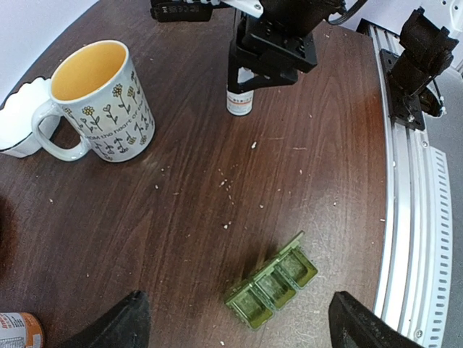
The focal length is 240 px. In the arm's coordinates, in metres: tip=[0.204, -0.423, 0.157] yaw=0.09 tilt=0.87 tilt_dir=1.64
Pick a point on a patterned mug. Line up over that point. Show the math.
Patterned mug: pixel (121, 114)
Where the gripper would land: (237, 297)
Gap right in the image ≈ -0.114 m
Gap up in the image ≈ 0.155 m
Image right, in the arm's axes = (cos(yaw), sin(yaw)) = (cos(0.09), sin(0.09)) = (0.996, 0.090)
Image up, in the arm's axes = (-sin(yaw), cos(yaw)) = (-0.090, 0.996)
Move = gap right × image right + gap up × image up = -0.114 × (0.996, 0.090) + 0.155 × (-0.090, 0.996) = (-0.127, 0.144) m
Goal = tip + move = (0.204, -0.423) + (-0.127, 0.144) = (0.077, -0.279) m
Distance to move = √((-0.127)² + 0.144²) = 0.192 m
Lined up before the move (within 0.02 m)? 0.192 ≥ 0.02, so no
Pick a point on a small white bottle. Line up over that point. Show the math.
Small white bottle: pixel (239, 103)
Where the gripper would land: (237, 297)
Gap right in the image ≈ -0.001 m
Gap up in the image ≈ 0.217 m
Image right, in the arm's axes = (cos(yaw), sin(yaw)) = (cos(0.09), sin(0.09)) = (0.996, 0.090)
Image up, in the arm's axes = (-sin(yaw), cos(yaw)) = (-0.090, 0.996)
Move = gap right × image right + gap up × image up = -0.001 × (0.996, 0.090) + 0.217 × (-0.090, 0.996) = (-0.021, 0.216) m
Goal = tip + move = (0.204, -0.423) + (-0.021, 0.216) = (0.183, -0.207) m
Distance to move = √((-0.021)² + 0.216²) = 0.217 m
Lined up before the move (within 0.02 m)? 0.217 ≥ 0.02, so no
